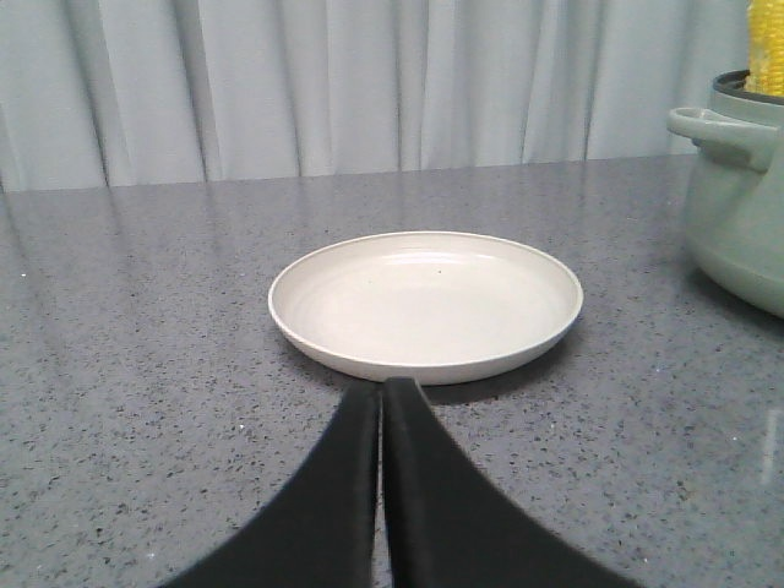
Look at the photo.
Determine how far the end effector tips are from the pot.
Approx. 13.1in
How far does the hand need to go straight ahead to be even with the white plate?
Approx. 10.6in
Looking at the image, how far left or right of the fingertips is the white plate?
Right by 1.7in
